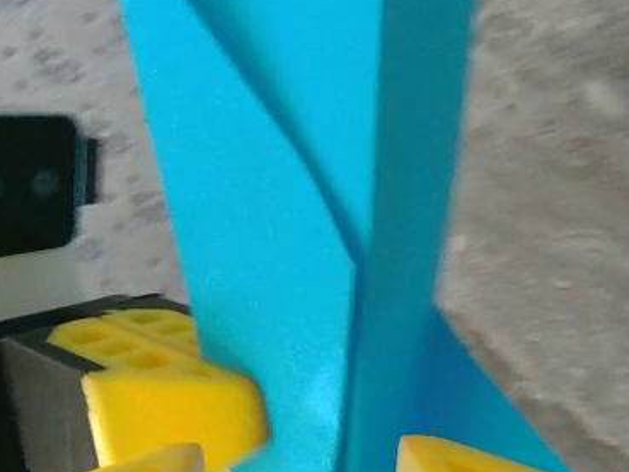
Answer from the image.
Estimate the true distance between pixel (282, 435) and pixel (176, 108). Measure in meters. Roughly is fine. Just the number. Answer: 0.08
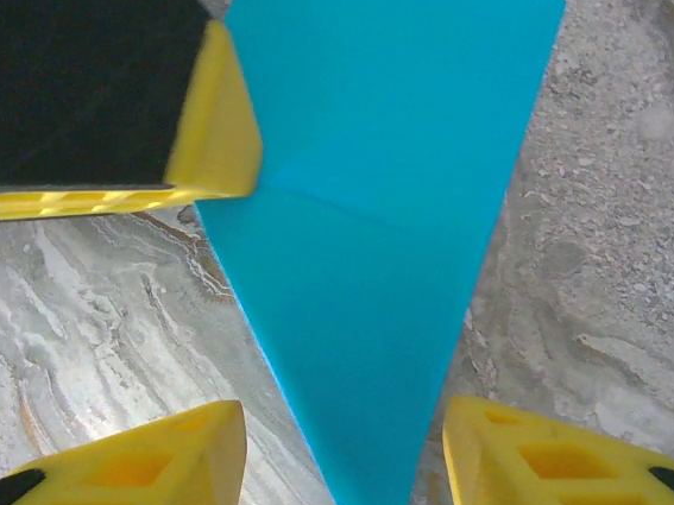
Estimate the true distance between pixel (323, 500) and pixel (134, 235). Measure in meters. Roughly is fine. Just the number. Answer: 0.11
